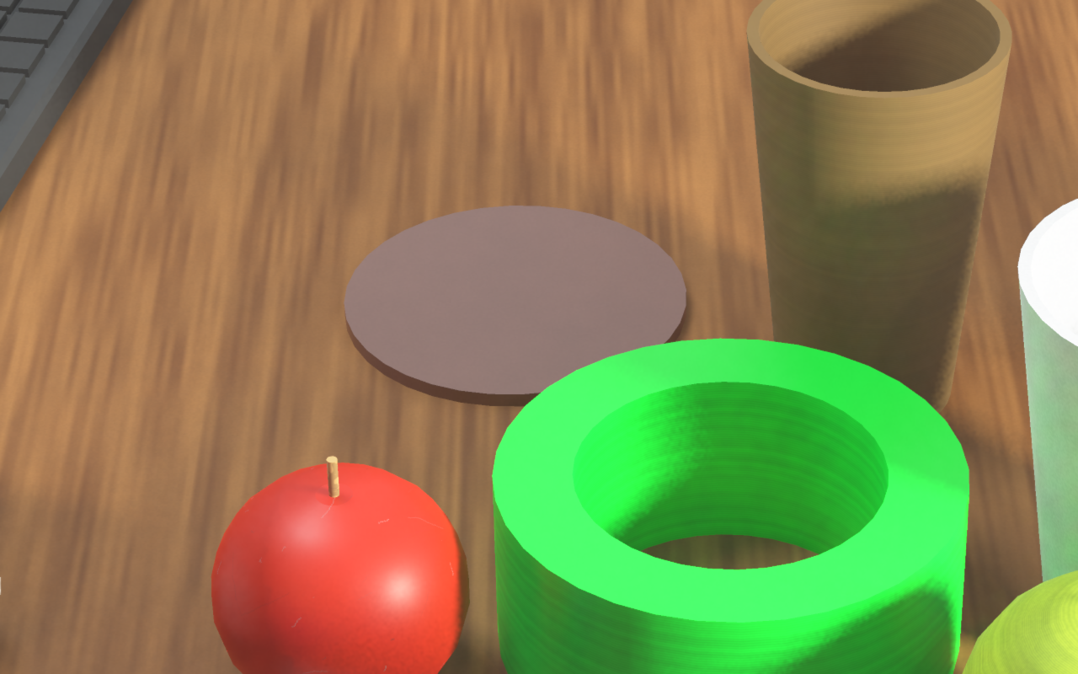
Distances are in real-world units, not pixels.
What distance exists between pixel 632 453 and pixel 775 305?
77 mm

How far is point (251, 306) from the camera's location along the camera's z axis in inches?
37.58

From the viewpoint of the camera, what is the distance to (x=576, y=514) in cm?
79.1

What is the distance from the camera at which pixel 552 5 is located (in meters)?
1.099

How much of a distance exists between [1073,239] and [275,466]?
226 millimetres

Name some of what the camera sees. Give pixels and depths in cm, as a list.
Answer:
- cup [876,173]: 84.1 cm

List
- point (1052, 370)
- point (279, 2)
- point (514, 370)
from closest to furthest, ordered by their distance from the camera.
point (1052, 370) → point (514, 370) → point (279, 2)

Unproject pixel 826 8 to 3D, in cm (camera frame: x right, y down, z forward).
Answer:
(7.6, -8.7, 88.1)

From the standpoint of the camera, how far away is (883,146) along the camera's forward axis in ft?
2.740

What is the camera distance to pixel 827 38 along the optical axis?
0.886 meters

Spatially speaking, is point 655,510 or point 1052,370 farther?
point 655,510

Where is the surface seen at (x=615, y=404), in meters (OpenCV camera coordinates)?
(0.019, 0.017, 0.827)

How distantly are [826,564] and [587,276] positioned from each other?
0.203 meters

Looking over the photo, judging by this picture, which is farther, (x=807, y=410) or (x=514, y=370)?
(x=514, y=370)

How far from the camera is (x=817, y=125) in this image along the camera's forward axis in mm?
837

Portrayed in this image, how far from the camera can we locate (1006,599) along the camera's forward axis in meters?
0.837

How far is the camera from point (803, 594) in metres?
0.764

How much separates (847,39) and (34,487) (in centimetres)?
24.6
